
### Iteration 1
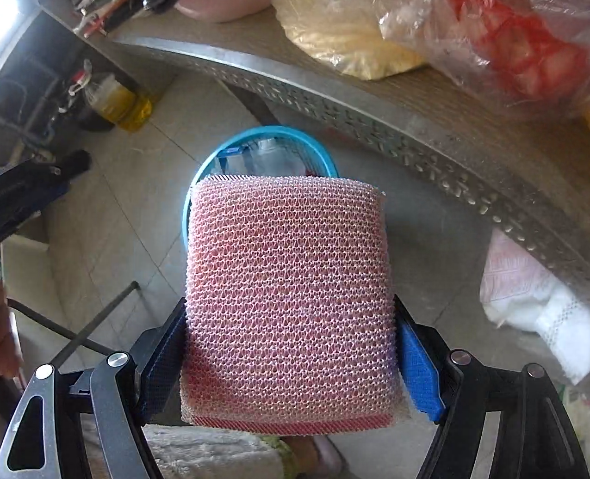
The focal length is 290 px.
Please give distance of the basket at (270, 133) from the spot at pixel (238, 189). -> Looks like 336 millimetres.
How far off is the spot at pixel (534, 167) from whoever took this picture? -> I'd estimate 133 millimetres.
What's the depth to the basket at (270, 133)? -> It's about 409 millimetres away.
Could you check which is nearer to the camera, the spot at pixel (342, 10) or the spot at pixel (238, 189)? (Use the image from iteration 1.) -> The spot at pixel (238, 189), I think.

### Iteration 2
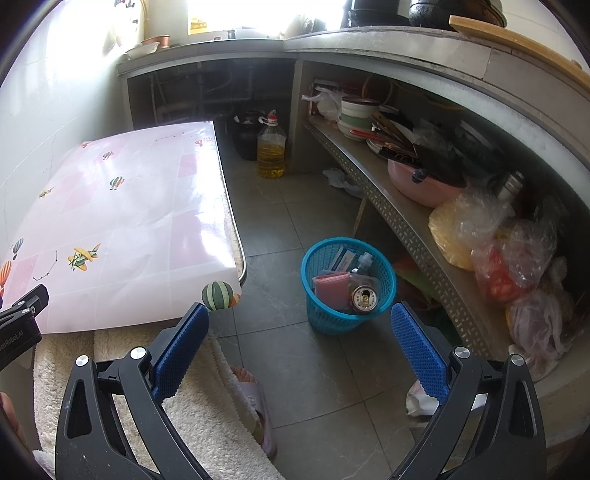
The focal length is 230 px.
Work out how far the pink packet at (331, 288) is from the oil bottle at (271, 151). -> roughly 888 millimetres
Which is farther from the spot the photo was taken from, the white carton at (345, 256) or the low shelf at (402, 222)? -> Farther: the white carton
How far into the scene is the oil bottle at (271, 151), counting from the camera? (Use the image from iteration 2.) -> The depth is 1135 millimetres.
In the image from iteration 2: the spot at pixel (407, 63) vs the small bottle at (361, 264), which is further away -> The farther one is the small bottle at (361, 264).
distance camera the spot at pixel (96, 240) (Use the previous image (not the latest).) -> Somewhere near 871 millimetres.
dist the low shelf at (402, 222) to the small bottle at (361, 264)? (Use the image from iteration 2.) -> ~169 millimetres
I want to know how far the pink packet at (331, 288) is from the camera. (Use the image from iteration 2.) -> Somewhere near 511 millimetres.
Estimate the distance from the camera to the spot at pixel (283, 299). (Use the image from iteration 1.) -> Maybe 90 millimetres.
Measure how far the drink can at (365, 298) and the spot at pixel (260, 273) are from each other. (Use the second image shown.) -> roughly 418 millimetres
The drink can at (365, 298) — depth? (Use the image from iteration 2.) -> Roughly 492 millimetres.
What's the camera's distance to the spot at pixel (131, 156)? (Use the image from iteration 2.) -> Close to 395 millimetres.
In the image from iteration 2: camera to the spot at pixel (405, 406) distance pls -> The spot at pixel (405, 406) sits about 497 millimetres away.
